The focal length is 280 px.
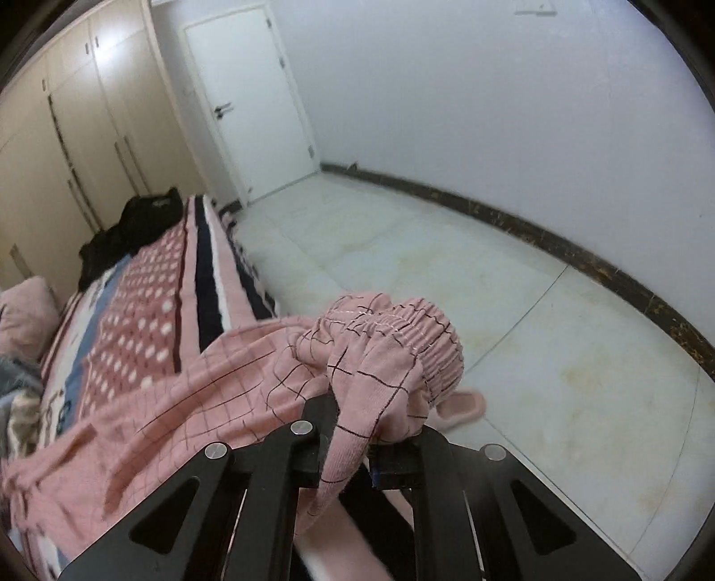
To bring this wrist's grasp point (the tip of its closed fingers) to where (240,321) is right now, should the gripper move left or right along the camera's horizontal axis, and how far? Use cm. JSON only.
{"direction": "left", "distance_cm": 13.0}

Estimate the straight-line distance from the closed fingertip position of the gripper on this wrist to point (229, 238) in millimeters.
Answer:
588

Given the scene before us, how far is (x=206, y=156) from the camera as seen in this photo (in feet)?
6.270

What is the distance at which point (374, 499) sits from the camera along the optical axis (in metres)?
0.146

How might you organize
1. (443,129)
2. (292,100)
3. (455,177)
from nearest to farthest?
(443,129) < (455,177) < (292,100)

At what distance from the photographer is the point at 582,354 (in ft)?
2.035

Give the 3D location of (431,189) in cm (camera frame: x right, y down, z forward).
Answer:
(46.0, -66.3, 145.4)

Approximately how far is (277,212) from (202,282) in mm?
1808

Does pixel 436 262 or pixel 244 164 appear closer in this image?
pixel 436 262

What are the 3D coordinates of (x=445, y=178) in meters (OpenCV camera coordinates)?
(0.514, -0.688, 1.329)

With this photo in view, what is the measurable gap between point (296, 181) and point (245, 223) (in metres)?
0.776

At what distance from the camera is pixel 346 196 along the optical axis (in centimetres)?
188.6

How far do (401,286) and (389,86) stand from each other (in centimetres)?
116.0

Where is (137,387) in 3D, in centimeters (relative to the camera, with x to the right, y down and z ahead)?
(-25.6, 9.9, 24.5)

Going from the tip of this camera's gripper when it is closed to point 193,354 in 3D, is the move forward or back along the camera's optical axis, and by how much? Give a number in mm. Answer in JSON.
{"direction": "forward", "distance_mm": 135}

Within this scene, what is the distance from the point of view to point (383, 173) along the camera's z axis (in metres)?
1.775

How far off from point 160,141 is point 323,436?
2.049 m

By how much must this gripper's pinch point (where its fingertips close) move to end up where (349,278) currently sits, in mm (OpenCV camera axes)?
(-11, -146, 1046)

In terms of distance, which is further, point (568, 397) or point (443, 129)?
point (443, 129)

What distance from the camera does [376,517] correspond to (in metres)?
0.136

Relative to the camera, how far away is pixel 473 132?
99.0 cm

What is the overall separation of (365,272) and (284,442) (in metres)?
1.120

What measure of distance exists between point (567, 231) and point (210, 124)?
2614 mm

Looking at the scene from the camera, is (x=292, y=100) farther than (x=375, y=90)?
Yes

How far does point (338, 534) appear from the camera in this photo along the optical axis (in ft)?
0.411

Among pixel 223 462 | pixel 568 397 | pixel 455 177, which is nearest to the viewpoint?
pixel 223 462

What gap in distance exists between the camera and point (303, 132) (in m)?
2.249
